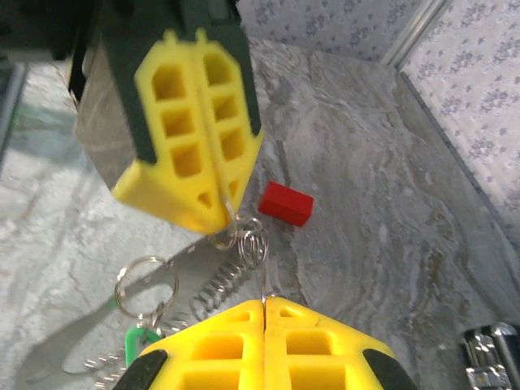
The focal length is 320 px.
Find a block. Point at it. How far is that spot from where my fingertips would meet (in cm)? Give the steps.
Where the fingertips would meet: pixel (264, 315), depth: about 9.3 cm
Block: pixel (284, 203), depth: about 37.5 cm
Ahead = object depth - fingertip depth = 37.5 - 9.3 = 28.2 cm
Right of the fingertips: about 2.7 cm
Down from the fingertips: about -2.6 cm
Total distance = sqrt(ahead^2 + right^2 + down^2) = sqrt(28.2^2 + 2.7^2 + (-2.6)^2) = 28.4 cm
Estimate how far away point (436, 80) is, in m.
0.69
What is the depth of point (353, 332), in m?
0.07
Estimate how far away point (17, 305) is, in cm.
26.1
